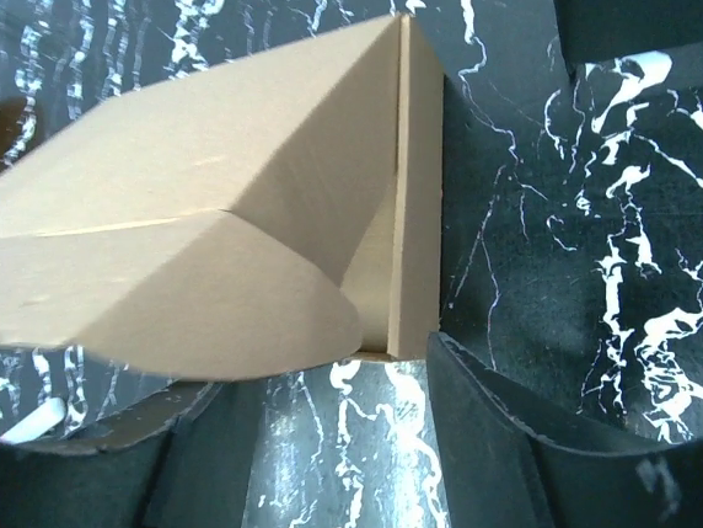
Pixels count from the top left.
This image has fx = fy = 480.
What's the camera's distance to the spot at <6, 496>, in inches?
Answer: Around 1.7 inches
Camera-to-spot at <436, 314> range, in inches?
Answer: Around 11.0 inches
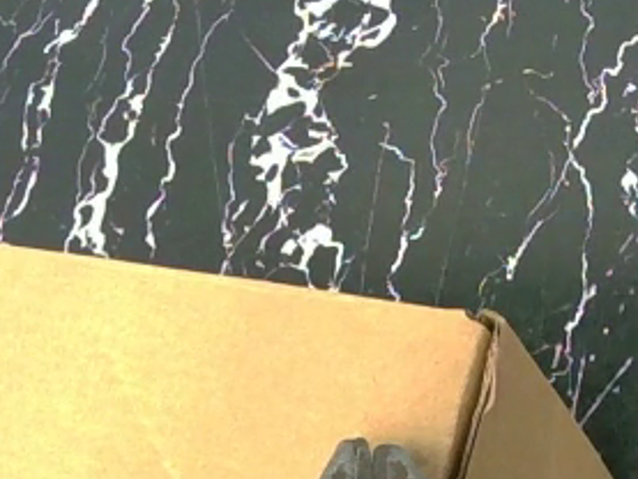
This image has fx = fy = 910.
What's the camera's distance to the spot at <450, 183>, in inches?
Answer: Around 15.1 inches
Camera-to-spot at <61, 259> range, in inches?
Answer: Around 8.0 inches
